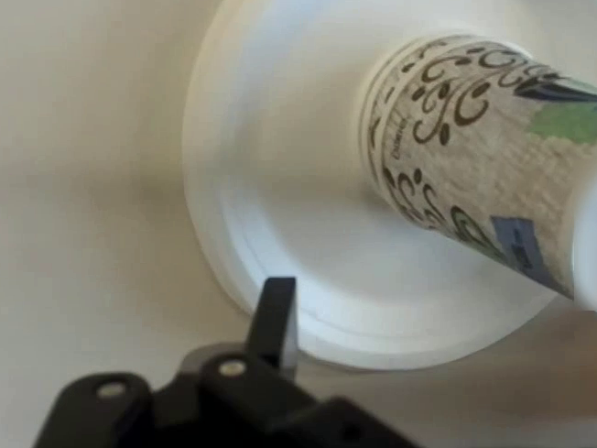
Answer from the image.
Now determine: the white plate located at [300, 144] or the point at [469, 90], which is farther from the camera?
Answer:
The white plate located at [300, 144].
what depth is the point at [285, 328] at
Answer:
13.2 centimetres.
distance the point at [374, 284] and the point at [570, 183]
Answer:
16.0 centimetres.
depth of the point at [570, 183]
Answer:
18.7 centimetres.
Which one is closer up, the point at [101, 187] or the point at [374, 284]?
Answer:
The point at [101, 187].
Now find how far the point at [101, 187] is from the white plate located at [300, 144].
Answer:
8.7 centimetres.
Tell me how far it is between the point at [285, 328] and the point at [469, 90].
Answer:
14.5 centimetres.
